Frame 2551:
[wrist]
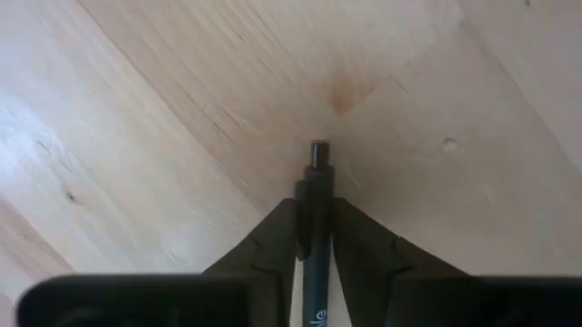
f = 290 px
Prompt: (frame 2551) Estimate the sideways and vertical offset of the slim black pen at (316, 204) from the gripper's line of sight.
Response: Shift it 2 mm left and 7 mm up.

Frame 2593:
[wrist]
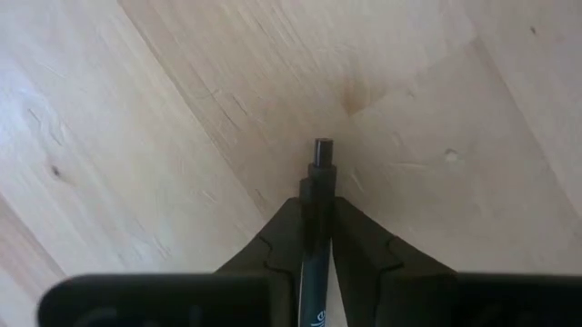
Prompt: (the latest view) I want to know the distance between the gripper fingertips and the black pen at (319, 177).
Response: My estimate: 23 mm.

